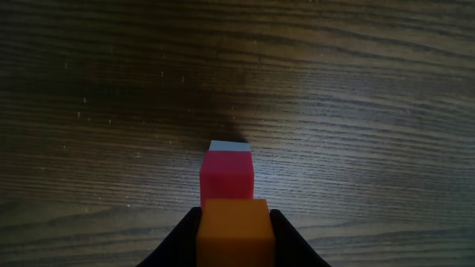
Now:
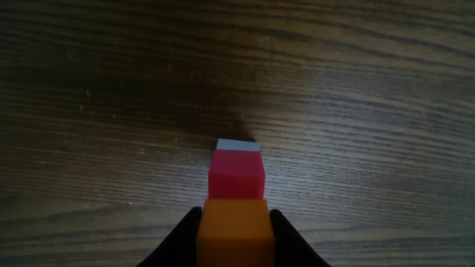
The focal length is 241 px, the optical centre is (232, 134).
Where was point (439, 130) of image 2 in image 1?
[423, 126]
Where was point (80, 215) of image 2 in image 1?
[80, 219]
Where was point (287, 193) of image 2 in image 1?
[280, 191]
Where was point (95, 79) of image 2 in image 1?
[91, 86]
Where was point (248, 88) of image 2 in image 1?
[238, 91]
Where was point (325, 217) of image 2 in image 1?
[318, 214]
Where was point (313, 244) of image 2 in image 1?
[308, 241]
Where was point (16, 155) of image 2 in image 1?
[16, 162]
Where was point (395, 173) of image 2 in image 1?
[383, 169]
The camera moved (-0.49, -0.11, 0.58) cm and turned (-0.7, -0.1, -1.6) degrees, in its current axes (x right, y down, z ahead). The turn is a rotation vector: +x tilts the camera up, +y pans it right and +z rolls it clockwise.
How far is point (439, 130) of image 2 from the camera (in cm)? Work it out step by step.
Same point in image 1: (423, 126)
Lens distortion: small
Corrected for the turn = (423, 126) rotated by (0.7, 0.1, 1.6) degrees = (424, 128)
Shift in x = 424 - 439 = -15 px
Pixels from centre = 424 - 232 = 192 px
Depth = (focal length * move right - pixels from centre * move ahead) / shift = (241 * (-0.49) - 192 * 0.58) / (-15) = (-118.09 - 111.36) / (-15) = -229.45 / (-15) = 15.3 cm
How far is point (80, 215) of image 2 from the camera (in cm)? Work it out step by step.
Same point in image 1: (80, 219)
Lens distortion: small
Corrected for the turn = (80, 219) rotated by (0.7, 0.1, 1.6) degrees = (79, 211)
Shift in y = 211 - 215 = -4 px, too small to triangulate
Depth by eye: about 17.6 cm
